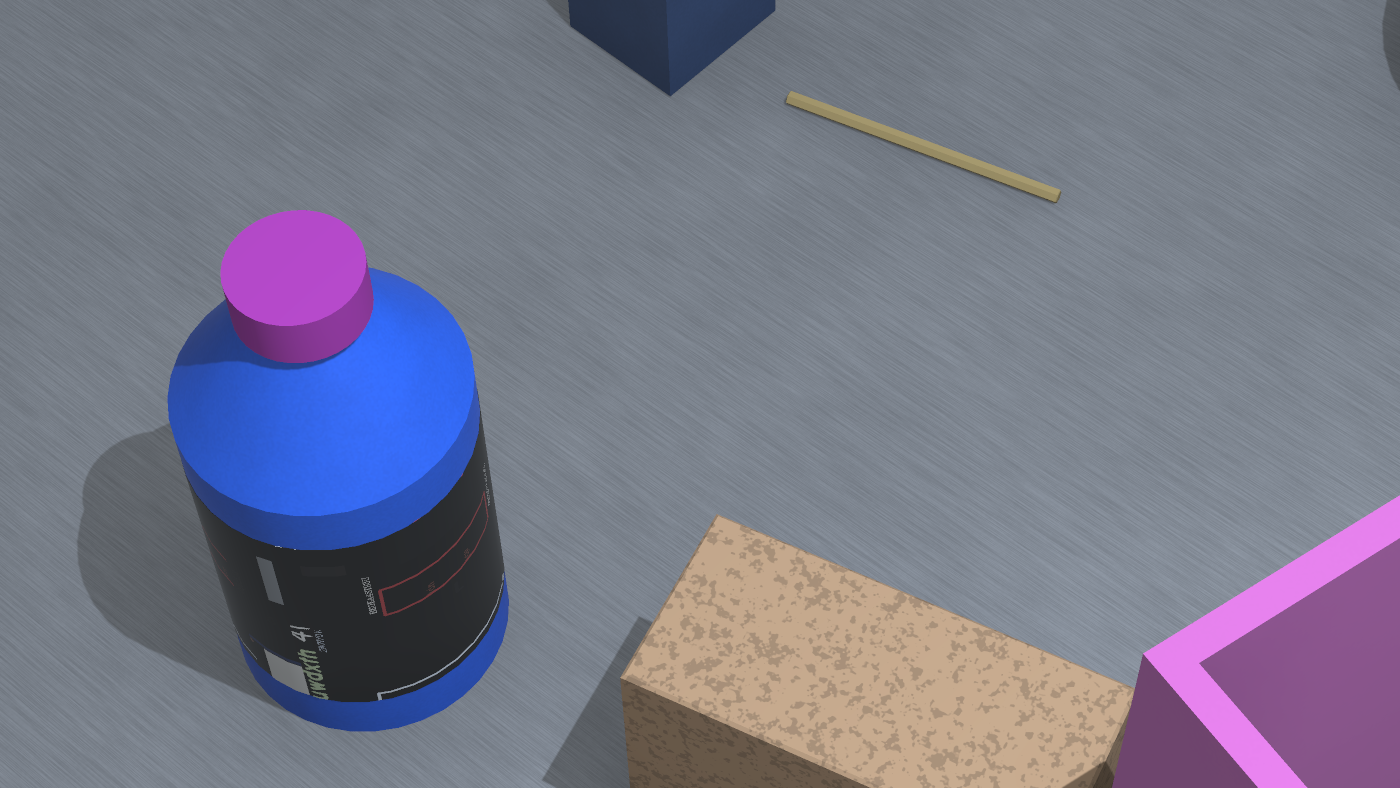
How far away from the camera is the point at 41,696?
664 millimetres

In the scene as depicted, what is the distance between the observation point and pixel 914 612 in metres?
0.589

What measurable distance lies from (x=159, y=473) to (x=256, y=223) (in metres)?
0.152

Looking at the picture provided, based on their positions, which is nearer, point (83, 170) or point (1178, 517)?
point (1178, 517)

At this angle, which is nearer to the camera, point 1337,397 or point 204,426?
point 204,426

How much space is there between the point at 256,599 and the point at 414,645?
0.039m

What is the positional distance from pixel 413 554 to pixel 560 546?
89 millimetres

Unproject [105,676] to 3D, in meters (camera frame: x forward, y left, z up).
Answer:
(0.667, 0.145, -0.069)

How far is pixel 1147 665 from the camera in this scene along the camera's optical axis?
47.2 centimetres

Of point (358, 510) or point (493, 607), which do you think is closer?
point (358, 510)

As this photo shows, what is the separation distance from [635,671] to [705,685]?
0.015 m

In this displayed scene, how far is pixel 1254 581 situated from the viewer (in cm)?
67.6

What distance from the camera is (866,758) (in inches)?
22.42

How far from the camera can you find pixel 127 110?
30.35 inches

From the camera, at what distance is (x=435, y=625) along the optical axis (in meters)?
0.629

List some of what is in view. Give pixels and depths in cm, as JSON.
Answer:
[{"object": "bottle", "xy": [341, 479], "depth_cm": 57.5}]

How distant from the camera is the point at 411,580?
60.8 cm

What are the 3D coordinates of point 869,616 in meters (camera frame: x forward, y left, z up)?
(0.589, -0.037, -0.048)
